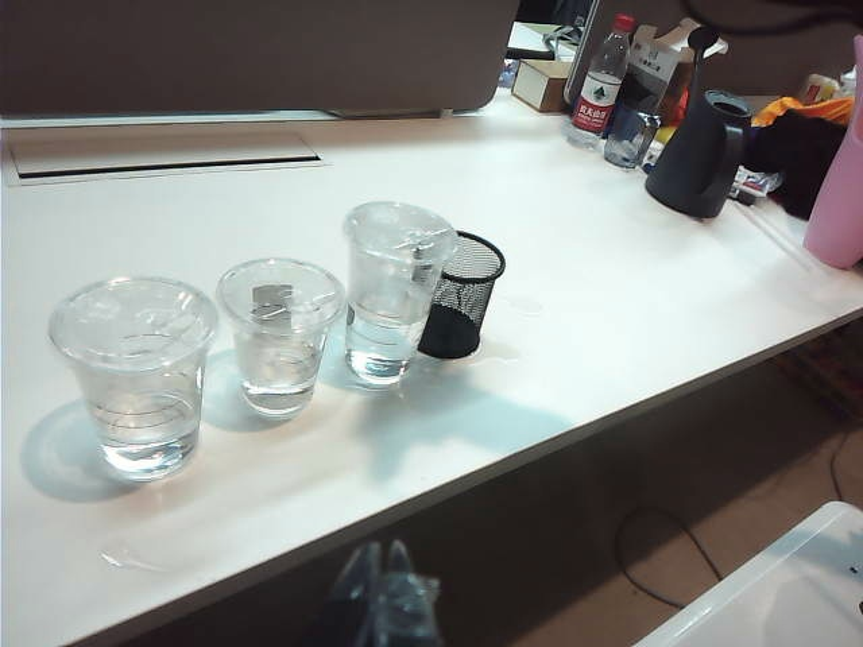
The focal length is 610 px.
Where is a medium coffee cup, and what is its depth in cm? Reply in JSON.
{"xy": [134, 372], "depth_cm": 36.7}
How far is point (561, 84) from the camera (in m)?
1.326
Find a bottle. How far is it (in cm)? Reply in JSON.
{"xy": [596, 93], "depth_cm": 116.1}
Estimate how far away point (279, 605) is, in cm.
113.9
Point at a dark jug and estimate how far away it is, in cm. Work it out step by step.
Position in the image: (701, 155)
Edges: (676, 210), (728, 93)
Span in the image = √((728 - 676)² + (210 - 93)²) = 128 px
Real span ≈ 20.4 cm
Distance from the camera = focal length × real span / span in the image = 610 × 20.4 / 128 = 97.2 cm
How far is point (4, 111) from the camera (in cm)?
78.3
